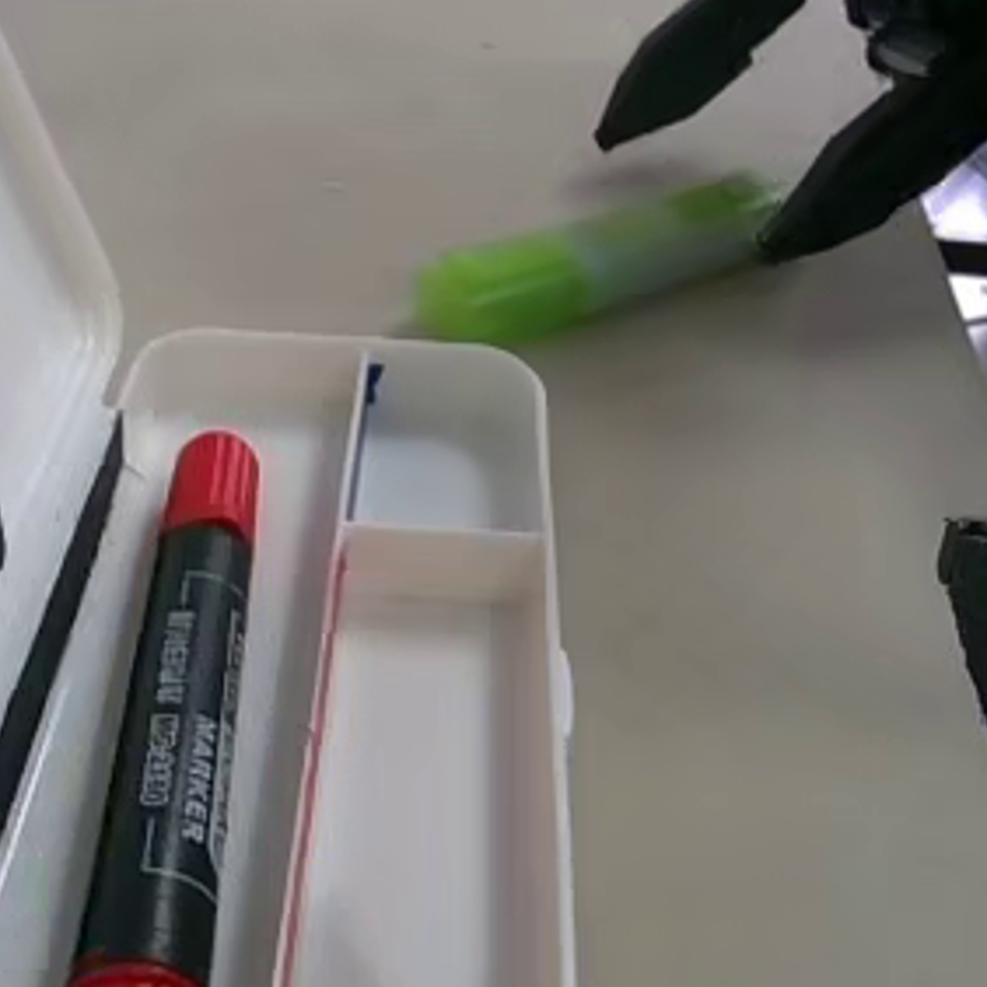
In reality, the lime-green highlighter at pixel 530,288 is 2.2 cm wide.
